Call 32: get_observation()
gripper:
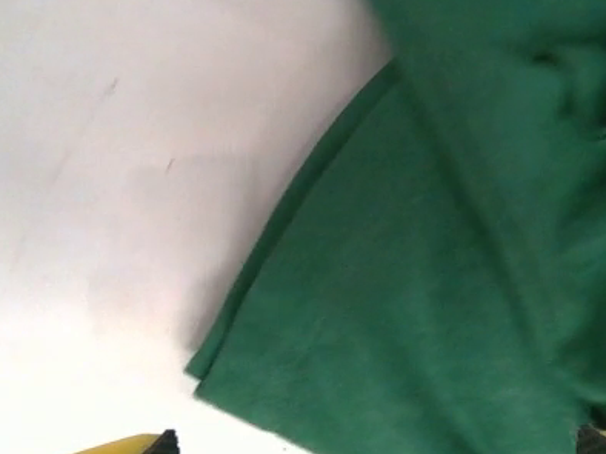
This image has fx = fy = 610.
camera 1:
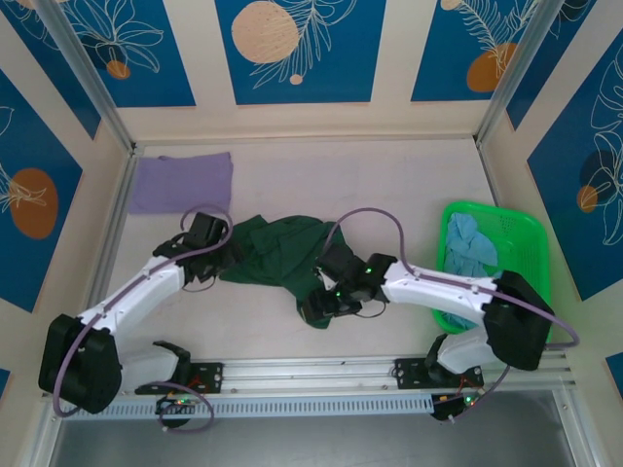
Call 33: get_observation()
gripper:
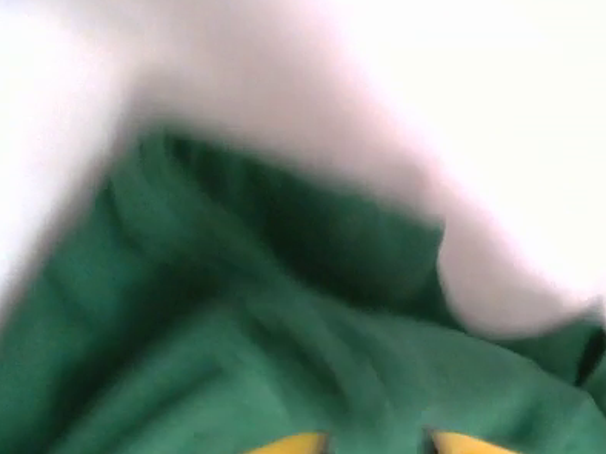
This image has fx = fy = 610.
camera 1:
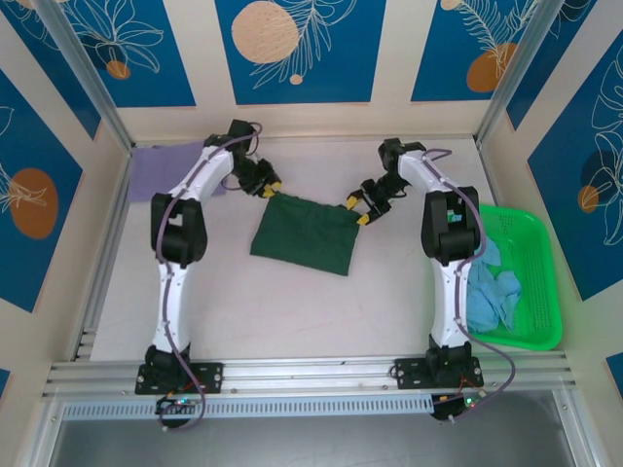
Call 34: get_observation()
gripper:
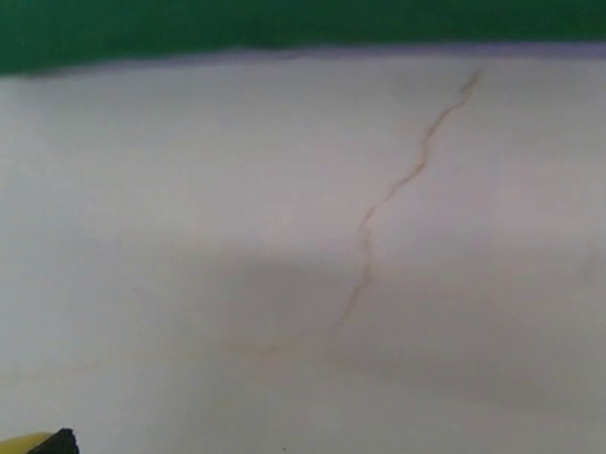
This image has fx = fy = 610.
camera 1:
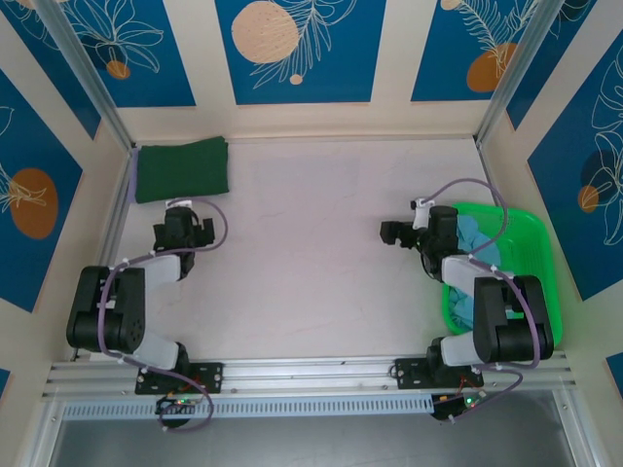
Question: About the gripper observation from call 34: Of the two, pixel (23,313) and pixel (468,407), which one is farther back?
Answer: pixel (23,313)

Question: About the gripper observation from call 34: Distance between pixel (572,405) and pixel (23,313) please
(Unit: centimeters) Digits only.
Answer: 16.0

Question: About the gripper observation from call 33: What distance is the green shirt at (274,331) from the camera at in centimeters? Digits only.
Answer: 17.3

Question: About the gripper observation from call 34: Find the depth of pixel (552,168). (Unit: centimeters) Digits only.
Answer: 17.1

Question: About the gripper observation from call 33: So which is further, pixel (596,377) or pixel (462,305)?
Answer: pixel (596,377)

